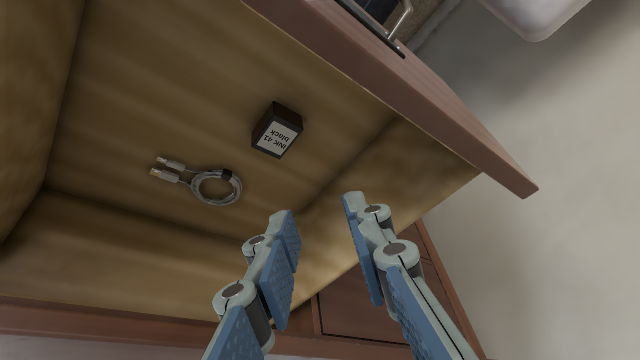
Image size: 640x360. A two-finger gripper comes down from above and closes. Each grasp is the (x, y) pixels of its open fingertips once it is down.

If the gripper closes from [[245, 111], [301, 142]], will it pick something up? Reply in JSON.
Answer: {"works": true}

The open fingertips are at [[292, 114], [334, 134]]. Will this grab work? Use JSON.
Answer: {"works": false, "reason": "finger_hits_object"}

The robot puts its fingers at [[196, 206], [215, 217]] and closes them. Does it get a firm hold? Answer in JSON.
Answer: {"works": false, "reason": "misses"}

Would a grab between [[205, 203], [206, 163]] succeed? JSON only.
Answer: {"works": true}

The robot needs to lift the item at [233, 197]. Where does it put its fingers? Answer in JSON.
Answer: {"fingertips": [[223, 183], [245, 196]]}

